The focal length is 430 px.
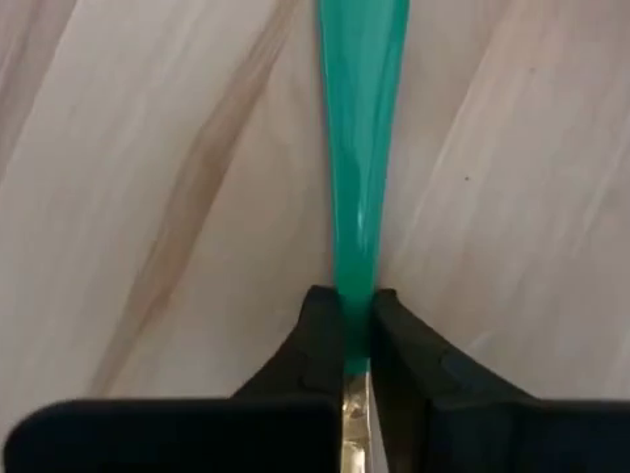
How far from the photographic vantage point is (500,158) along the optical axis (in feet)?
0.287

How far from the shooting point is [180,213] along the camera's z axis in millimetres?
88

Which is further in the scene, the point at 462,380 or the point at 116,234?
the point at 116,234

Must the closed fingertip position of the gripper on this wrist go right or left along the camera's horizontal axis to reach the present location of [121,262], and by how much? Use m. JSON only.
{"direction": "left", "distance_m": 0.050}

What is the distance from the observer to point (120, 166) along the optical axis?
0.085 m

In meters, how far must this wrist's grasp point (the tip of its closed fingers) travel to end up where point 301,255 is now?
0.026

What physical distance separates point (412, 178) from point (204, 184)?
43mm

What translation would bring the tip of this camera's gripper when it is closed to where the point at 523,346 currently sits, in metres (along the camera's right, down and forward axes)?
(0.038, 0.005, -0.014)

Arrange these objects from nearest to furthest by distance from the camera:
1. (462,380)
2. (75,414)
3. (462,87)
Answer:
(75,414)
(462,380)
(462,87)

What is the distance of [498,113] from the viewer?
3.39 inches

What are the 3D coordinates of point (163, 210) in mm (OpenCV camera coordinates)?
(-32, -5, 87)

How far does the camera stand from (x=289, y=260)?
92 mm

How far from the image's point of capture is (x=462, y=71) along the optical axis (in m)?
0.084

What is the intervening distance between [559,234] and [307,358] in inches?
2.46

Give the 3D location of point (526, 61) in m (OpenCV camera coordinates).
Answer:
(0.042, -0.035, 0.085)

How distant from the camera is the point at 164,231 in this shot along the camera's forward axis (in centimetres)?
8.8

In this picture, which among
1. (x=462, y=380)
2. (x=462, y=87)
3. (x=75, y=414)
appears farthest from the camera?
(x=462, y=87)

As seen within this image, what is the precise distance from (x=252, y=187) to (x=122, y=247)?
0.099 ft

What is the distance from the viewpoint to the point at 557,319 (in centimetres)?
9.5

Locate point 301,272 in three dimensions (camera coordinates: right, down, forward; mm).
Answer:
(-3, 8, 93)

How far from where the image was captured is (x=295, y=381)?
6.2 centimetres

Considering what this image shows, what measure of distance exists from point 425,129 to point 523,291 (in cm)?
4.1

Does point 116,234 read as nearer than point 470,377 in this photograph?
No

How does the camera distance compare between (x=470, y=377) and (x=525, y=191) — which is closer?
(x=470, y=377)

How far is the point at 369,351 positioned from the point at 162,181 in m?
0.056

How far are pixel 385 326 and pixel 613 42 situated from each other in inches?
2.89
